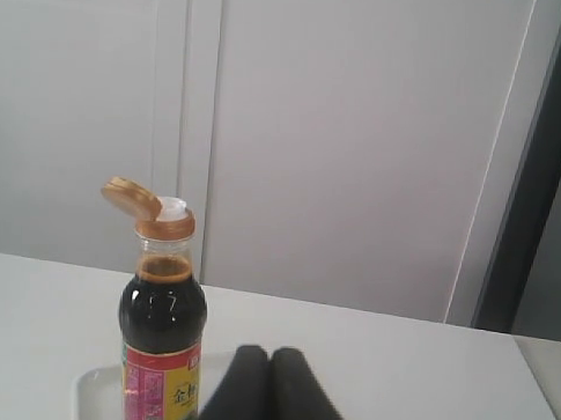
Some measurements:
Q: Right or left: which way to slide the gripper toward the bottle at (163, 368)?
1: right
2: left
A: 2
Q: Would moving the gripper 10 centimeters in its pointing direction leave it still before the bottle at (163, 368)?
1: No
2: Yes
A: 2
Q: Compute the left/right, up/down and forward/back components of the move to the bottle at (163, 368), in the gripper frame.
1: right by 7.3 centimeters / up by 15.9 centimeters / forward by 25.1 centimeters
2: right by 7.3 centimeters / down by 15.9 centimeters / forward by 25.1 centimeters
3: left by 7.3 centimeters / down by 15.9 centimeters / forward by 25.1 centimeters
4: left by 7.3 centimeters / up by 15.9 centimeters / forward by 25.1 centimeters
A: 3
